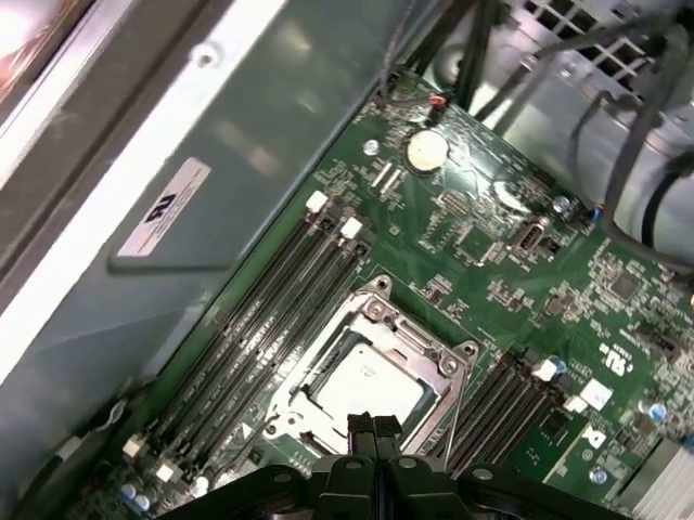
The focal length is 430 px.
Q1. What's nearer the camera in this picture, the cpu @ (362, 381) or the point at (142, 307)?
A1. point at (142, 307)

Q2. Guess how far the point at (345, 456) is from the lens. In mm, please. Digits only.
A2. 112

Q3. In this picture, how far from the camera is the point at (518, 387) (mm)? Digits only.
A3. 214

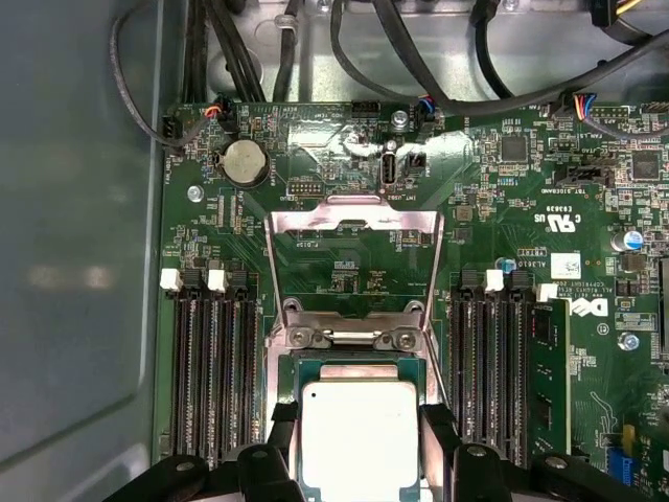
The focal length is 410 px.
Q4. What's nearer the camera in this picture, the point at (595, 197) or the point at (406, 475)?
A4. point at (406, 475)

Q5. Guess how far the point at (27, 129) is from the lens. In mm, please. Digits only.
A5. 117

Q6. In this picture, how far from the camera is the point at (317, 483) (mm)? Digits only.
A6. 145

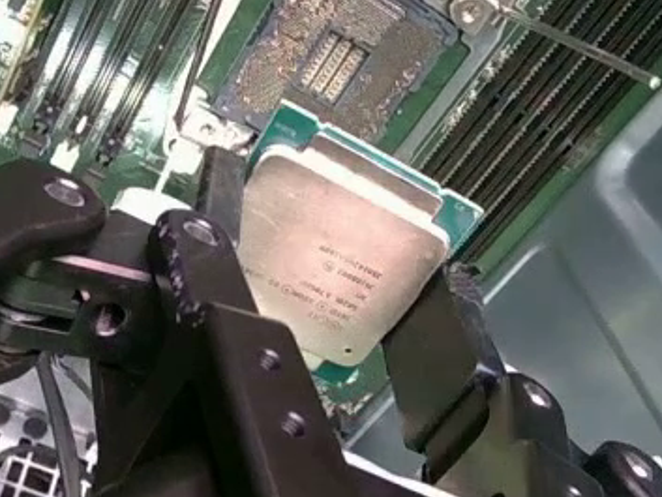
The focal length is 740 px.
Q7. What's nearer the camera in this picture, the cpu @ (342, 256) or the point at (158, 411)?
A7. point at (158, 411)

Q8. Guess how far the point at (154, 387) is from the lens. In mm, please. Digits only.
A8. 96

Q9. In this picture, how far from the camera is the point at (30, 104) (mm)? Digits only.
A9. 217

